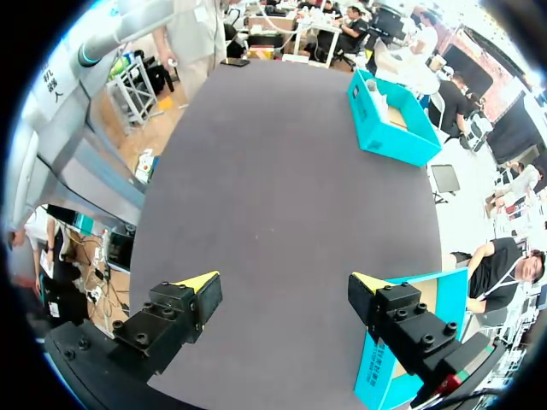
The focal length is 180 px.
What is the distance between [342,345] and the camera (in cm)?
34.1

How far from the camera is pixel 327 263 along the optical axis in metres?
0.41

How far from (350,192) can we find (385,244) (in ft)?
0.59

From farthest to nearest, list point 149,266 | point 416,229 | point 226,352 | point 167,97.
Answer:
point 167,97
point 416,229
point 149,266
point 226,352

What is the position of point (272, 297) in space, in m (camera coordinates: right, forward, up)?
(-0.031, 0.371, -0.197)

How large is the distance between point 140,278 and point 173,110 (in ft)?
6.33

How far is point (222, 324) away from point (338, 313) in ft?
0.91

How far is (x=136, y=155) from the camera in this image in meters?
1.26

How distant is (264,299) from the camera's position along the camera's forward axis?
367 millimetres

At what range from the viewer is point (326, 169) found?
49.4 centimetres

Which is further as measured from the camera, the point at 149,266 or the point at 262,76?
the point at 262,76

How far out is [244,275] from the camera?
380mm

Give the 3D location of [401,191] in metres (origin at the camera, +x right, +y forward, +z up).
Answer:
(0.380, 0.506, 0.061)

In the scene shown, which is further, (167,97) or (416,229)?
(167,97)

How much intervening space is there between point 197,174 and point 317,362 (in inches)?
23.16

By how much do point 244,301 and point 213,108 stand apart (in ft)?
2.05

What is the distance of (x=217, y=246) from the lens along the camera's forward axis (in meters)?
0.39

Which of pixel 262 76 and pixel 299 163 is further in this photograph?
pixel 262 76

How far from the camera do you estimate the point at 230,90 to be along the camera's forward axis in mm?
582

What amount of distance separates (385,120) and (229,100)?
56.8cm

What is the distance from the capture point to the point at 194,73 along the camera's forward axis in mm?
758

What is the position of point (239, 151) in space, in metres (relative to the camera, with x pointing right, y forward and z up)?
(-0.132, 0.484, 0.168)

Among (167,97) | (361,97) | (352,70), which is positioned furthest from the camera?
(352,70)
